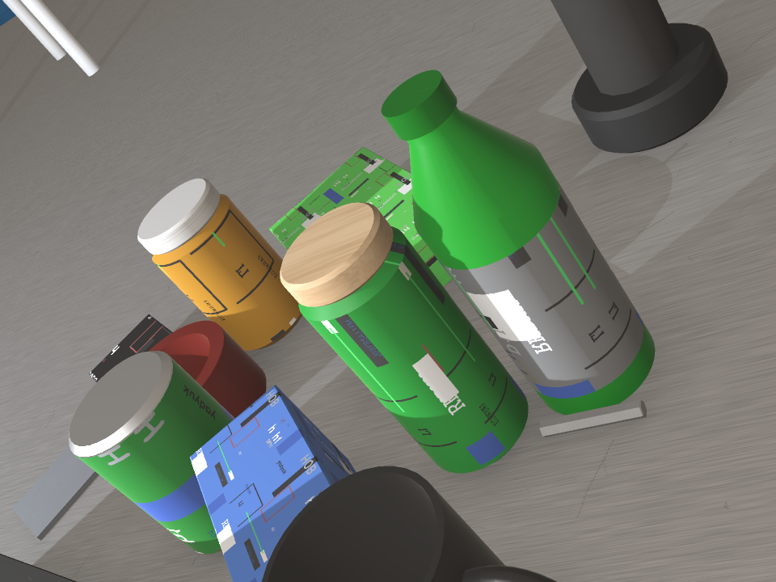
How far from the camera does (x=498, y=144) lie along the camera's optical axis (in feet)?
1.306

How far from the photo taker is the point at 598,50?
57.2cm

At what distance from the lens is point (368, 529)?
38.4 cm

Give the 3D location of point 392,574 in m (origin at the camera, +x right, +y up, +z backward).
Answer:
(0.002, -0.122, -0.400)

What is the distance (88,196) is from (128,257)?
275mm

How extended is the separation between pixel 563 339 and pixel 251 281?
0.285 meters

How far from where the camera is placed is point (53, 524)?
0.682m

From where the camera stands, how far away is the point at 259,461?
1.532 feet

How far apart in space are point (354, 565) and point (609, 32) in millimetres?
353

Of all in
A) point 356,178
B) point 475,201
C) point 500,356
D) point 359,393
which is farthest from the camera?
point 356,178

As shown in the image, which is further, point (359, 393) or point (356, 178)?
point (356, 178)

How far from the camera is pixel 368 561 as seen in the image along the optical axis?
15.42 inches

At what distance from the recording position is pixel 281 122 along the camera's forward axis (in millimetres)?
1002

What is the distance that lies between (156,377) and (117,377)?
0.039 meters

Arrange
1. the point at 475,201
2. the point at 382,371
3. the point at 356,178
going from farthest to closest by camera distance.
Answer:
the point at 356,178 > the point at 382,371 > the point at 475,201

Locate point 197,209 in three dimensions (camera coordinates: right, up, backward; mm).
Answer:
(-128, 55, -626)

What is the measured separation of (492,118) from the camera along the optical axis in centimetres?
74.0

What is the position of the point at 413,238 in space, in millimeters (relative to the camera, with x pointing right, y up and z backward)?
(16, 34, -599)

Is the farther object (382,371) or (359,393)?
(359,393)

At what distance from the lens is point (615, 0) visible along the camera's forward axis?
548mm

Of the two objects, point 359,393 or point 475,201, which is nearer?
point 475,201

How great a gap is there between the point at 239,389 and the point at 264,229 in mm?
243

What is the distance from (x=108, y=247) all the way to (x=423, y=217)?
70.2cm
